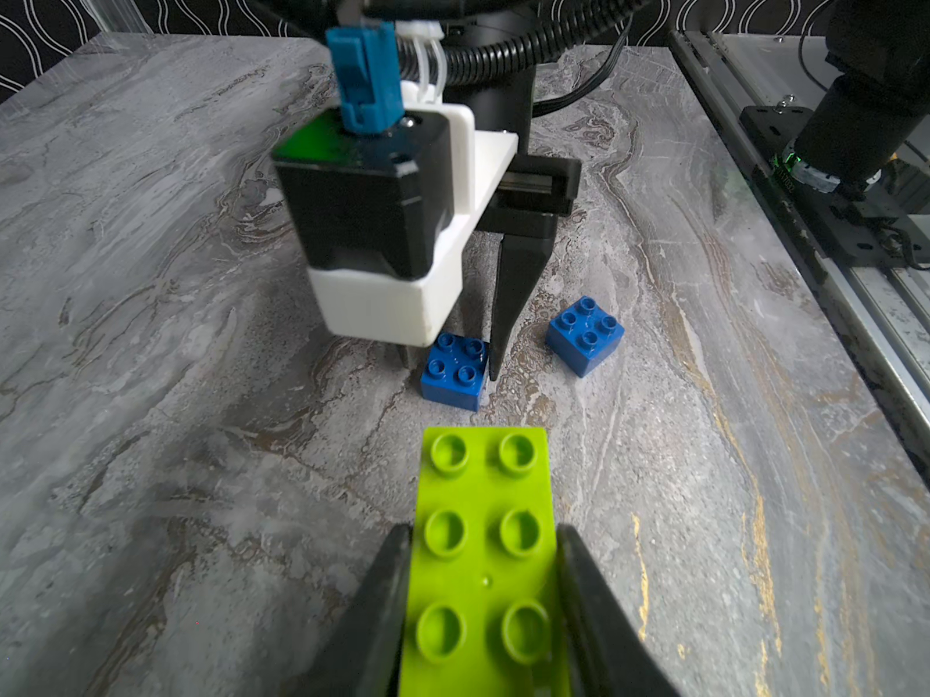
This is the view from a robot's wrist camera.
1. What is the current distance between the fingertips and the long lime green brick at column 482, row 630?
20 millimeters.
